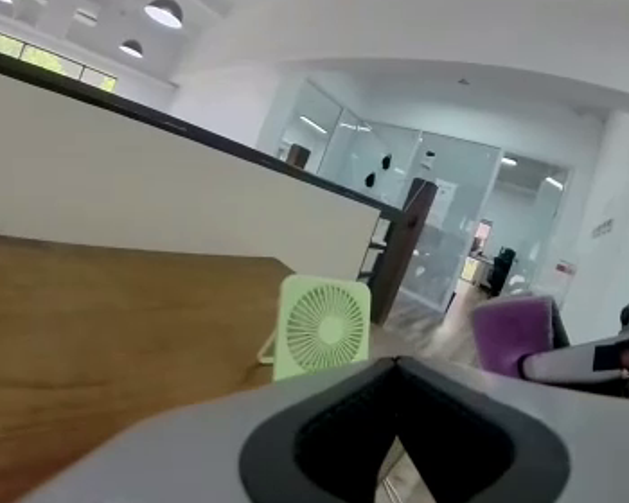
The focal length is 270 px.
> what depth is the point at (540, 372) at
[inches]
About 5.9 inches
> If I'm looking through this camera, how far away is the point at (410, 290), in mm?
About 3731 millimeters
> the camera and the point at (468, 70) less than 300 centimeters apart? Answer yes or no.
Yes
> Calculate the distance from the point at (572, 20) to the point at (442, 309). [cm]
About 349.2 centimeters
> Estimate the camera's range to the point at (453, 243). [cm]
About 333.0 centimeters
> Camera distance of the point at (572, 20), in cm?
About 88.3 centimeters
